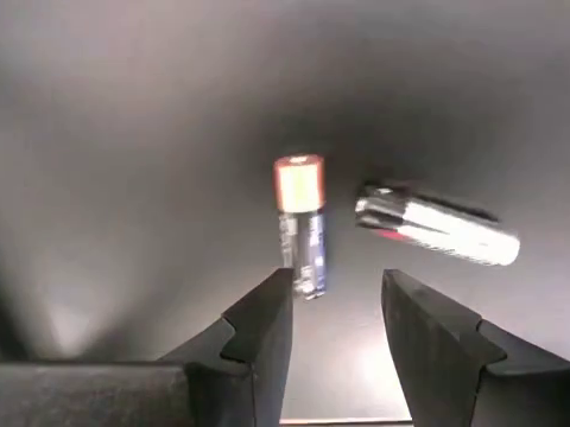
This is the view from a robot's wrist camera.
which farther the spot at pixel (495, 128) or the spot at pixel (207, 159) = The spot at pixel (207, 159).
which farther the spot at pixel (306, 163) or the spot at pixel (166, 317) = The spot at pixel (166, 317).
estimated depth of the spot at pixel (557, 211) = 4.9 inches.
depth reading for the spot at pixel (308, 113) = 4.9 inches.
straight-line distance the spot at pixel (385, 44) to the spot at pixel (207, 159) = 2.8 inches.
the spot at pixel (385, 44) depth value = 4.4 inches.
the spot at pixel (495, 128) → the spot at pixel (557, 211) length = 1.5 inches.
